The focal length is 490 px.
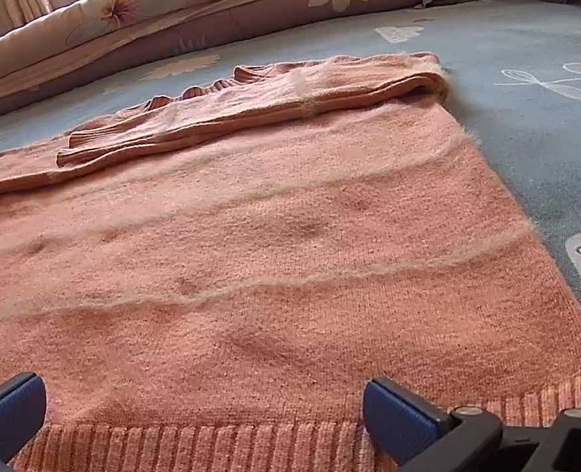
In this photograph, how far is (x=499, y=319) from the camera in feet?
0.580

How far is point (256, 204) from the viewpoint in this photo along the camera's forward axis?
295mm

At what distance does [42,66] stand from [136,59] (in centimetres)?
24.2

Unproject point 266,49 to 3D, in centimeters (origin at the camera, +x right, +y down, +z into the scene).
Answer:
(-3.2, -31.5, 79.9)

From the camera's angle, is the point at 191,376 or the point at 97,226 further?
the point at 97,226

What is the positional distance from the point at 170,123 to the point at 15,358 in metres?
0.322

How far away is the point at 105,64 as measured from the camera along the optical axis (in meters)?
1.018

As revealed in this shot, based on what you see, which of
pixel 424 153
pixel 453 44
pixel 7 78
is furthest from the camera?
pixel 7 78

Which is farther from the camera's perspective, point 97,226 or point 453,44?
point 453,44

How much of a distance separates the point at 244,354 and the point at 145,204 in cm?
18.5

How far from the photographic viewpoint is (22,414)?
10.7 centimetres

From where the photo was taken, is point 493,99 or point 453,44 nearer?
point 493,99

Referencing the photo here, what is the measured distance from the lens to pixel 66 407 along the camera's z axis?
183 mm

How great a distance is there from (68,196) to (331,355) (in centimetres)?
31.9

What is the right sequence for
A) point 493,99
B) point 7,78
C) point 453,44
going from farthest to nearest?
point 7,78, point 453,44, point 493,99

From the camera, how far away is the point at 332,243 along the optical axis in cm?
24.8

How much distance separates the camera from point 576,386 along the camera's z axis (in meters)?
0.140

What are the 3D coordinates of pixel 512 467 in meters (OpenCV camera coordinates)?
(0.045, 0.043, 0.082)

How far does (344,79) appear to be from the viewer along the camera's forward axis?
0.453m

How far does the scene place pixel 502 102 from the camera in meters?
0.377

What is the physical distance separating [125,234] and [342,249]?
0.146 m

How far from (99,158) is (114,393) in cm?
31.3

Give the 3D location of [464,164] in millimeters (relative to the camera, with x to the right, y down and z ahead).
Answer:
(101, -41, 272)
